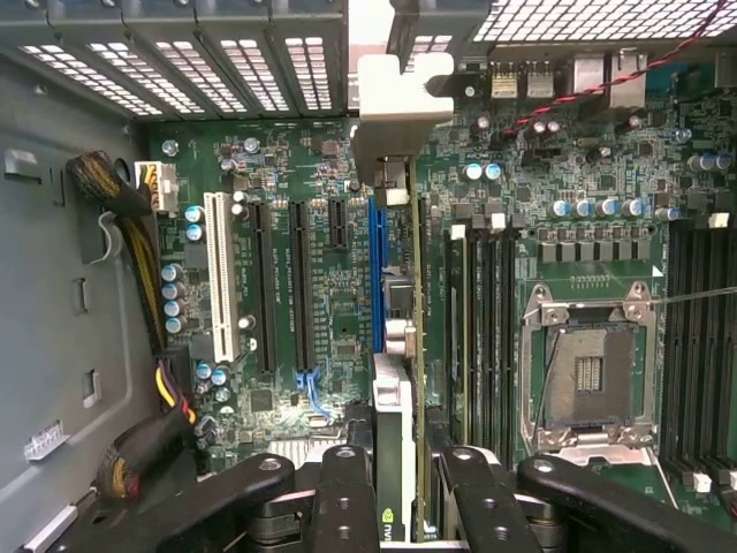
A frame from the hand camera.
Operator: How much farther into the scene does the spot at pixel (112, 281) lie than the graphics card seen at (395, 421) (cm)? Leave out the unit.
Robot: 7.4
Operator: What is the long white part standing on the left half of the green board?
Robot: An expansion slot
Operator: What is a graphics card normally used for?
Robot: It produces the images that a computer sends to a display.
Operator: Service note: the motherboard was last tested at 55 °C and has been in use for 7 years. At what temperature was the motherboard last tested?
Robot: 55 °C
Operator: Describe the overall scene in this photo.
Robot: The view looks down into an open computer case with a green motherboard covered in slots, capacitors and connectors. A black gripper at the bottom of the picture is around a graphics card seen edge-on over the board. Bundles of dark cables run along the left side, and metal vents line the top.
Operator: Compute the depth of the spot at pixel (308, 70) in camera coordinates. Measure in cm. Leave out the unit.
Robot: 16.8
